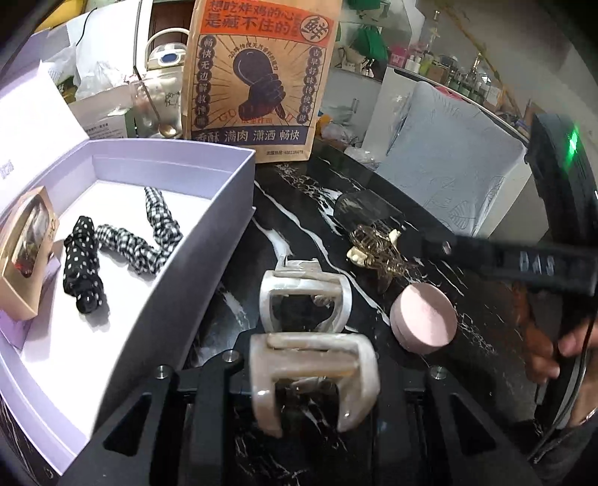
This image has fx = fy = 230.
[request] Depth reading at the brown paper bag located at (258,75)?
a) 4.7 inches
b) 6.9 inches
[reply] b
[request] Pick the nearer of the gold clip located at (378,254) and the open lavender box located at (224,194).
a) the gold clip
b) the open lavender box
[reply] b
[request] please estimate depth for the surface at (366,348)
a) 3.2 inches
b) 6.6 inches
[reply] a
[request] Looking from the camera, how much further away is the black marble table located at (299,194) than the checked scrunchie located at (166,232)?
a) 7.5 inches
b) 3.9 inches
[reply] b
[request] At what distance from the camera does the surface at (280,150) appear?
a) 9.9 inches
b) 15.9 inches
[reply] a
